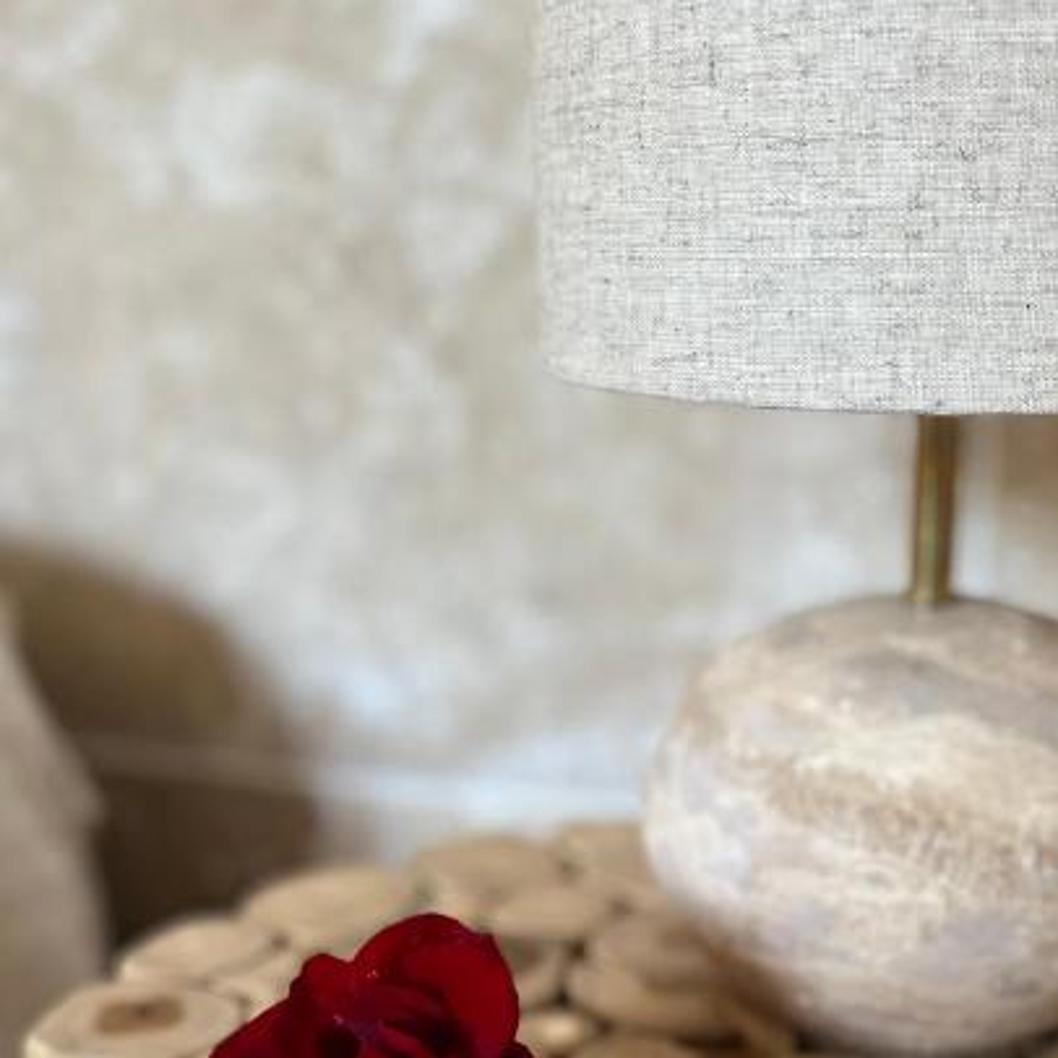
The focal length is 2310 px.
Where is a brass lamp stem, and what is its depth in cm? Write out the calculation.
Pixel: (934, 509)
Endpoints: (931, 605), (939, 415)
Apparent size = sqrt((939 - 931)^2 + (605 - 415)^2) = 190 px
Actual size: about 5.3 cm
Distance from the camera = focal length * actual size / apparent size = 2310 * 5.3 / 190 = 64.4 cm
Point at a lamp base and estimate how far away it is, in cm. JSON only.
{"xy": [923, 819], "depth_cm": 59.9}
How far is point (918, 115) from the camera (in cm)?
50.9
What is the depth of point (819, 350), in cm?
52.7
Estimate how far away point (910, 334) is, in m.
0.52
